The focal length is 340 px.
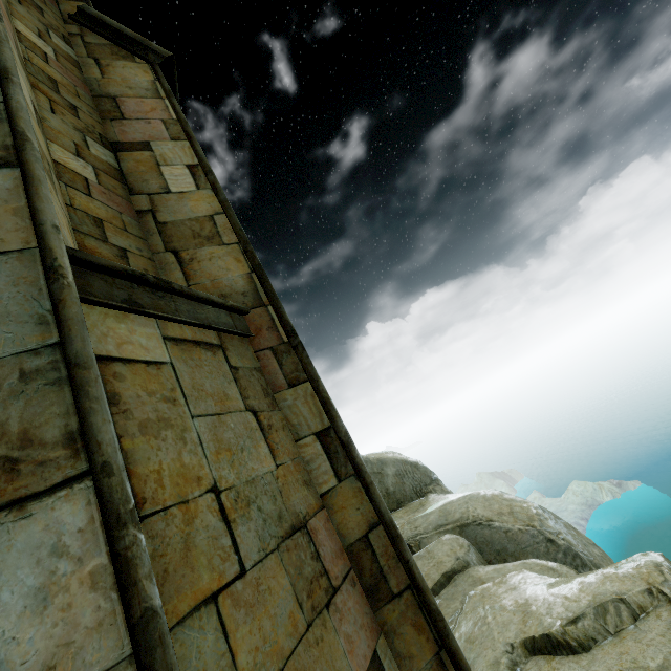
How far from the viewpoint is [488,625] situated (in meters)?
3.07

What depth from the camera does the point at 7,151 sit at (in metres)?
1.75

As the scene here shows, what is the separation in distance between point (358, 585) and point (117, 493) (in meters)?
1.87

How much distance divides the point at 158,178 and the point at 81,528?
3596mm

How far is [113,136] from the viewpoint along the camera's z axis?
3742 millimetres

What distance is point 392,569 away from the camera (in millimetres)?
2424

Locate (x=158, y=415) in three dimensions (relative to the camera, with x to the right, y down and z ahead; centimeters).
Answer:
(-92, 42, 175)

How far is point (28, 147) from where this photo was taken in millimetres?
1763

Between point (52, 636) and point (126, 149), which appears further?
point (126, 149)

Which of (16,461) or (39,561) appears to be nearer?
(39,561)

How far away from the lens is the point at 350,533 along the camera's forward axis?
8.09 ft

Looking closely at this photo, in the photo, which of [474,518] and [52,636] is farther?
[474,518]

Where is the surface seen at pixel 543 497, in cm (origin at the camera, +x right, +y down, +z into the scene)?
(4381, 3410, 7062)

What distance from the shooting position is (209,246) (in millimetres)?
3371

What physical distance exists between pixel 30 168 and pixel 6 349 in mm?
1022

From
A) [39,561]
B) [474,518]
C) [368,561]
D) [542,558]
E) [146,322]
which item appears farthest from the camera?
[474,518]

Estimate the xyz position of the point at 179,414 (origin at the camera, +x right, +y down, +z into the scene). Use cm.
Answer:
(-87, 44, 187)

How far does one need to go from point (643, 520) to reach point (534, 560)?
2816 inches

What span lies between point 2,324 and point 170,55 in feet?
16.8

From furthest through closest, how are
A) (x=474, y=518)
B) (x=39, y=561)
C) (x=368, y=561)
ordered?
(x=474, y=518) → (x=368, y=561) → (x=39, y=561)

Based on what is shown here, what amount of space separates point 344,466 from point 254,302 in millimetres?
1683

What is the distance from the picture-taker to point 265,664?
1.47 metres

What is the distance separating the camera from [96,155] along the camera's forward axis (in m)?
3.32
